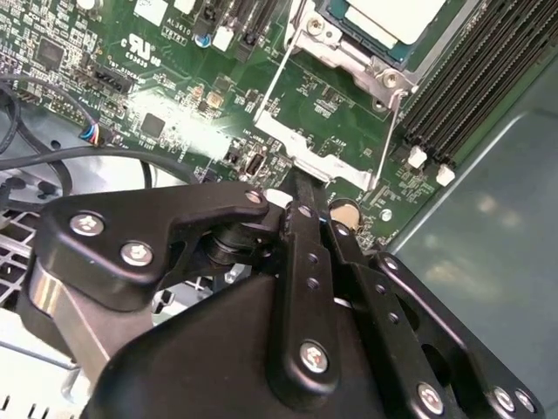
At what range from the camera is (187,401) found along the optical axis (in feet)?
0.170

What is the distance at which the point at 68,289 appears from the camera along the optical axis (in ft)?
0.217

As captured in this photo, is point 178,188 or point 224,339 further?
point 178,188

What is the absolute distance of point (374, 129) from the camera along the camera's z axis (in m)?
0.195

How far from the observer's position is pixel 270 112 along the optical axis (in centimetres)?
19.0

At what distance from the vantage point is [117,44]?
0.173 meters

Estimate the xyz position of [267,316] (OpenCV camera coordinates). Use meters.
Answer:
(-0.002, 0.024, 0.075)

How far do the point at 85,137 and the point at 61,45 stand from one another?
4.8 cm

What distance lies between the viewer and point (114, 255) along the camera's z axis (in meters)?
0.066

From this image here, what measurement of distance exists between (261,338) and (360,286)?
3.5 centimetres

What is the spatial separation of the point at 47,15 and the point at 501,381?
23.2 centimetres

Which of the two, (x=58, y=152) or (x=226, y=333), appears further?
(x=58, y=152)

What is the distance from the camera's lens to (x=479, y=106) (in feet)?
0.615

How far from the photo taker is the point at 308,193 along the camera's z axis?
146mm

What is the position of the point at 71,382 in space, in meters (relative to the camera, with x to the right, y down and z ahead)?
(-0.102, 0.086, 0.168)

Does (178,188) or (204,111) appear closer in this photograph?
(178,188)

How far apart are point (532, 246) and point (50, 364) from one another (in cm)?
25.2
